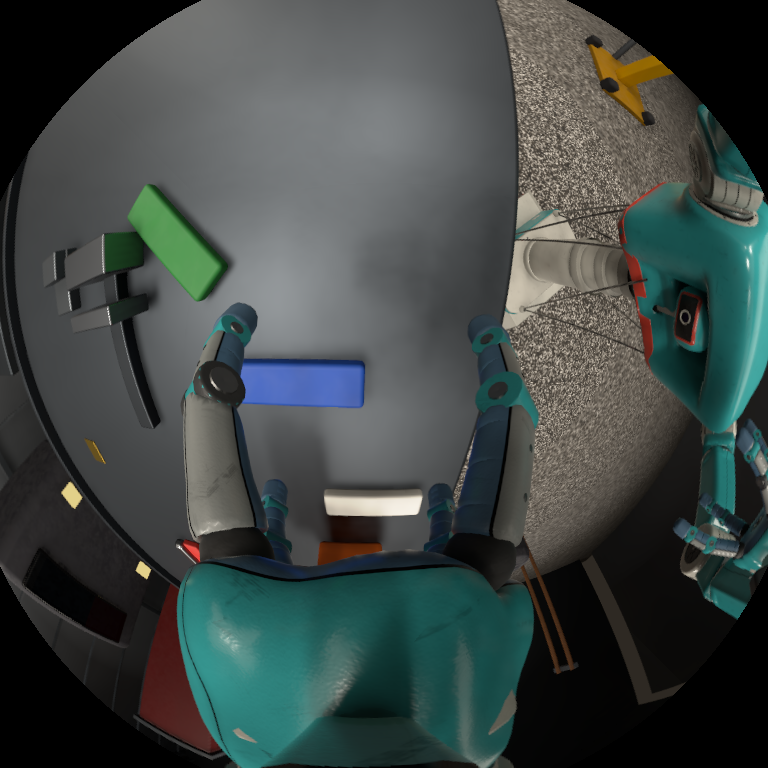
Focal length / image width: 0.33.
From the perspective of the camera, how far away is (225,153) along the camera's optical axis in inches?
5.20

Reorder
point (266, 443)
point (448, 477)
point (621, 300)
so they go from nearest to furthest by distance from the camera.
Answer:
1. point (266, 443)
2. point (448, 477)
3. point (621, 300)

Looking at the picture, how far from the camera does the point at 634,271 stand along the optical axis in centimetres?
28.5

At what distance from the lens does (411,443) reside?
0.287 meters

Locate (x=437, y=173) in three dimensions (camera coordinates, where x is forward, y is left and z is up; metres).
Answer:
(0.162, -0.045, 0.178)

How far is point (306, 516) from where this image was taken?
0.346m

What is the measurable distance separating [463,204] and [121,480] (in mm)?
747

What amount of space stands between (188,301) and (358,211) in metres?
0.184

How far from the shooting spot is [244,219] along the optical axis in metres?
0.168

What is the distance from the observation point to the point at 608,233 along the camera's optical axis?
87.3 cm

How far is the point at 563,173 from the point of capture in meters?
0.743

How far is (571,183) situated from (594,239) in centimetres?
74.8

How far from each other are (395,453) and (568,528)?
144.25 inches

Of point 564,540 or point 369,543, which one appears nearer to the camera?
point 369,543

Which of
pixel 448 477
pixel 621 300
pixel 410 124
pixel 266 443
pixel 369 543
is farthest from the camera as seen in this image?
pixel 621 300

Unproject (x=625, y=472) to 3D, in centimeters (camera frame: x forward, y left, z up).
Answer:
(198.4, -292.6, -107.2)

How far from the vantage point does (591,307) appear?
3.549 feet

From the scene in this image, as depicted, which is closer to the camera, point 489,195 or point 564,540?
point 489,195

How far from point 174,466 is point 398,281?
0.412 meters

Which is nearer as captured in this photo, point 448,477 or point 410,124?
point 410,124

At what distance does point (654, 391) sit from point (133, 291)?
3108mm

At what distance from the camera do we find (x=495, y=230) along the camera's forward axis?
18.7 centimetres

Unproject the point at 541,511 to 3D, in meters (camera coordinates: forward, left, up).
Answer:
(1.978, -1.554, -1.258)
